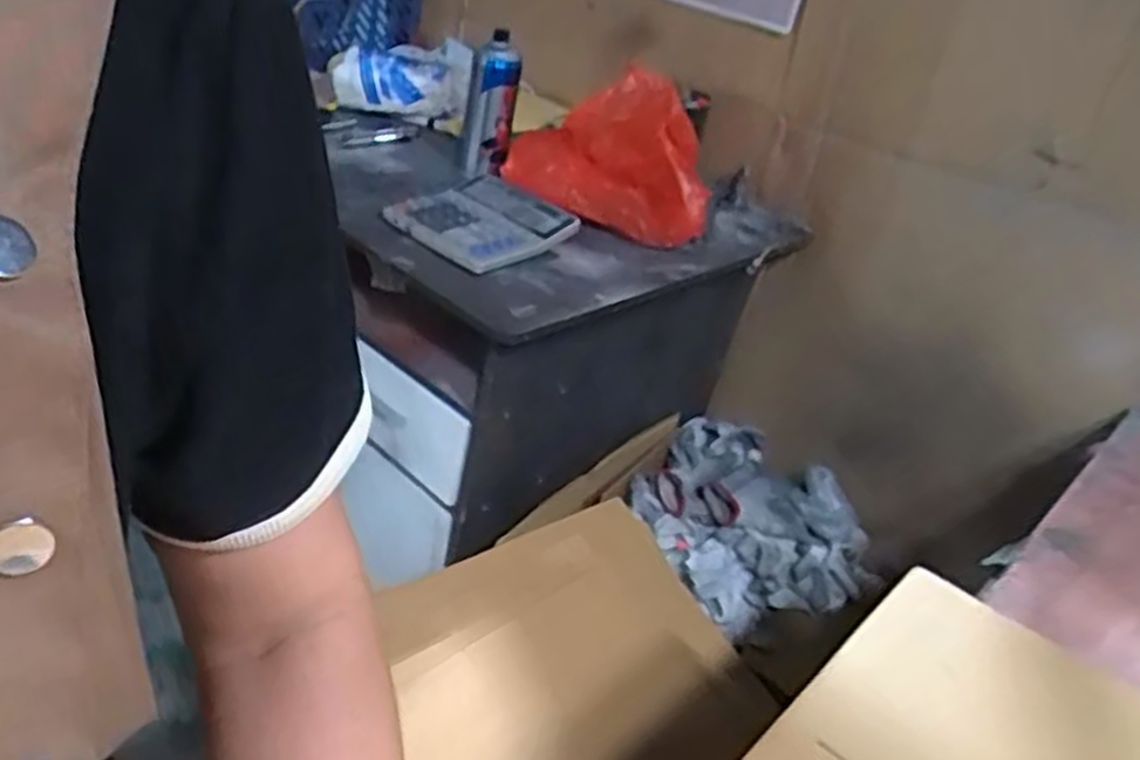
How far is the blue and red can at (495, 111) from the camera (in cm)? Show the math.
Endpoints: (502, 28), (480, 176)
Real size ≈ 20.2 cm
Size in the image = √((502 − 480)² + (176 − 28)²) = 150 px
Focal length ≈ 900 px
Depth = focal length × real size / size in the image = 900 × 20.2 / 150 = 121.2 cm
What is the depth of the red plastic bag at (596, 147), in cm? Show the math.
Endpoints: (501, 172), (698, 172)
Real size ≈ 25.3 cm
Size in the image = 698 − 501 = 197 px
Depth = focal length × real size / size in the image = 900 × 25.3 / 197 = 115.6 cm
